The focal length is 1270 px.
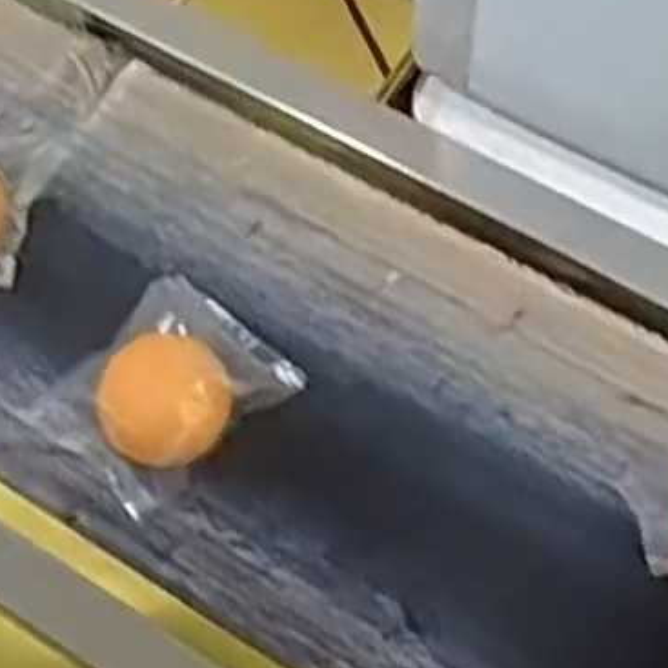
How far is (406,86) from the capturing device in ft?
3.490

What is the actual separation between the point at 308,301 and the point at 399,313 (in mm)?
59

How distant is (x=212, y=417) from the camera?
0.738m

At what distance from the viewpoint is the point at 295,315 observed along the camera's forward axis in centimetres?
80.9

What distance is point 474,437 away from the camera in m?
0.778

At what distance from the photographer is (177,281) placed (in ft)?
2.605

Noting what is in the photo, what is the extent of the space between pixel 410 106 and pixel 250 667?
53.9 centimetres

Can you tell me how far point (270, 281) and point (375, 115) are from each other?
5.65 inches

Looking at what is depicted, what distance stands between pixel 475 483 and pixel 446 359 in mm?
80

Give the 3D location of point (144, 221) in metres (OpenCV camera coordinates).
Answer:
(-0.125, -0.075, 0.838)

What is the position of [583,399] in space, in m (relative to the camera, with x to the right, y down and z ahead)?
(0.154, 0.040, 0.783)

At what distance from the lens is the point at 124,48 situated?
0.897 metres

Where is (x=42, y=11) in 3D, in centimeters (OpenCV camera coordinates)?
(-21.1, -23.4, 92.0)

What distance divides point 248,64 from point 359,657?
0.424m

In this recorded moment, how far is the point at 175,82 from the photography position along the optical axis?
888 mm

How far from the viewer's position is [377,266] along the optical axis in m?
0.826

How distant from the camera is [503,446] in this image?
0.774 meters
